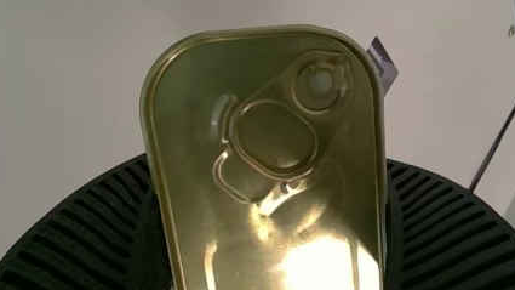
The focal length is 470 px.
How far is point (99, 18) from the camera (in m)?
0.219
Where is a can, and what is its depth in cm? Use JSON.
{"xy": [263, 119], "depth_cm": 10.9}
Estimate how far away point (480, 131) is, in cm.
67.0
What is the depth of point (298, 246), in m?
0.114
